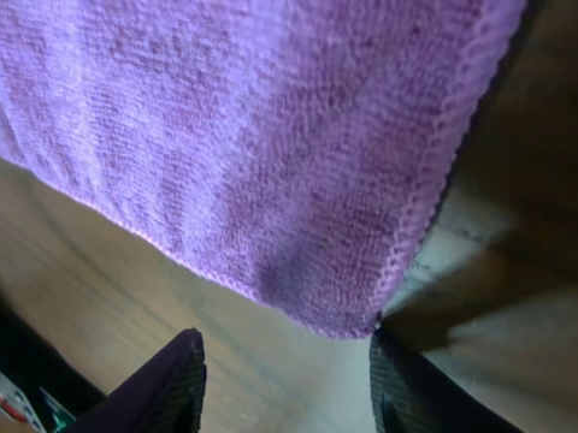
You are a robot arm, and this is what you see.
In the pointing direction, the distance still to close between the jaws and the cloth near (x=248, y=124) is 0.013 m.
The left/right displacement of the cloth near (x=248, y=124) relative to the tool tip is 0.008 m to the left.
Judging by the wrist camera, the tool tip reaches alignment with the cloth near (x=248, y=124) by moving up.
